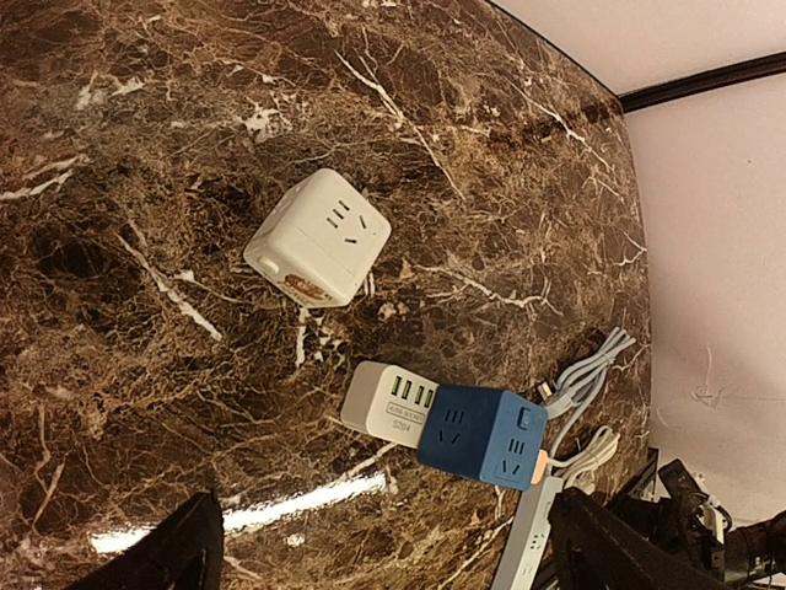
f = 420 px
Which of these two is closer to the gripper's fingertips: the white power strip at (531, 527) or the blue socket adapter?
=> the blue socket adapter
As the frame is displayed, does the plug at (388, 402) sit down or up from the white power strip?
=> up
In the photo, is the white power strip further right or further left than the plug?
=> right
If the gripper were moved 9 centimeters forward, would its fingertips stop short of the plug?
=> yes
